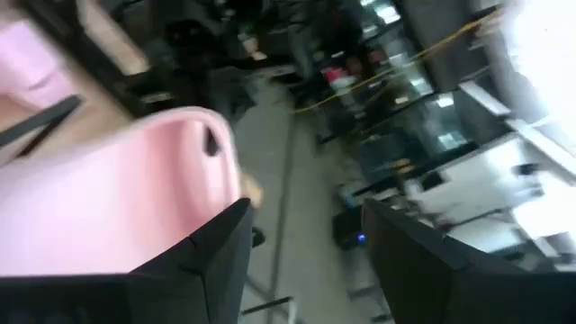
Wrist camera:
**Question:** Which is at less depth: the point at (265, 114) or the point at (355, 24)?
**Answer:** the point at (265, 114)

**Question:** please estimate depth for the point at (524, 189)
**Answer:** 3.48 m

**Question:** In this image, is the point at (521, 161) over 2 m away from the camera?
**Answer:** yes

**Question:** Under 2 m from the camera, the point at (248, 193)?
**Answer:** yes

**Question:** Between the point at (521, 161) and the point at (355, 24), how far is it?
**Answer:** 2.81 m

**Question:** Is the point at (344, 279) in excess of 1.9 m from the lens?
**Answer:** yes

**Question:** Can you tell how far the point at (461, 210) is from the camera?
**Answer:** 3.75 m

